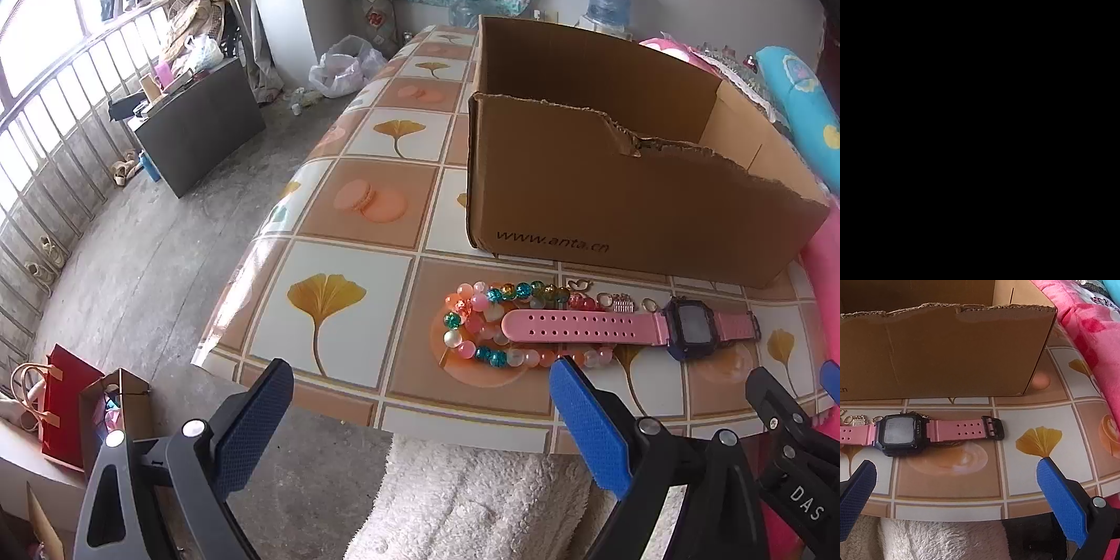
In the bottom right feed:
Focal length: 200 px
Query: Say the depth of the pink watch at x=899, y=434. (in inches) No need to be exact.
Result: It's about 7 in away.
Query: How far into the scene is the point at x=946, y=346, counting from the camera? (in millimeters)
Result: That's 154 mm.
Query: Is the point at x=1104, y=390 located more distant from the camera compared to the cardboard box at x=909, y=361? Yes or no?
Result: Yes.
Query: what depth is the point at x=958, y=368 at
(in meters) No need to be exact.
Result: The camera is 0.18 m from the point at x=958, y=368.
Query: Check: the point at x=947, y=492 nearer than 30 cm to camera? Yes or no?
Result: Yes.
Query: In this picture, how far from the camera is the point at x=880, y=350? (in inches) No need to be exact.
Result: Looks like 6 in.
